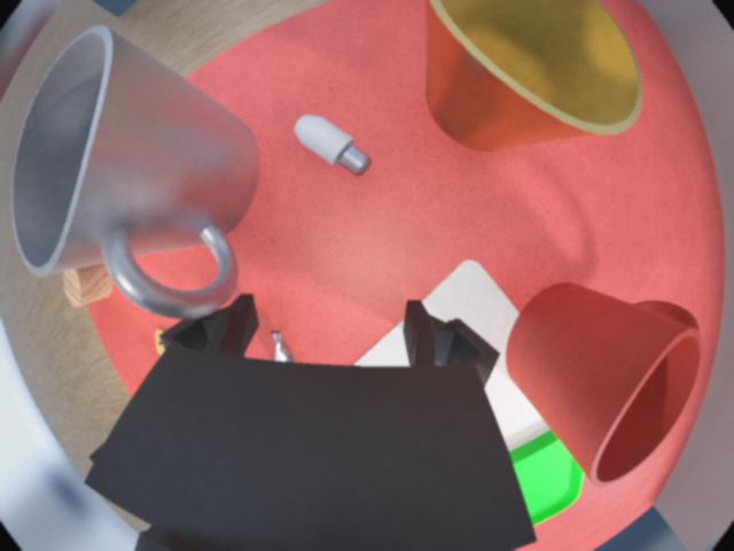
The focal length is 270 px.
<question>In gripper-forward terms, how far away is the cup at [533, 62] from the tips?</question>
<answer>Around 2 cm</answer>
<question>In gripper-forward terms, how far away is point [504, 61] from the tips?</question>
<answer>Around 3 cm</answer>
<question>Work out how much the end effector should move sideways and vertically to point at point [407, 224].</question>
<answer>4 cm to the right and 4 cm up</answer>
<question>What lateral and vertical jog brings the TCP onto the line toward the cup at [533, 62]?</question>
<answer>11 cm to the right and 14 cm up</answer>
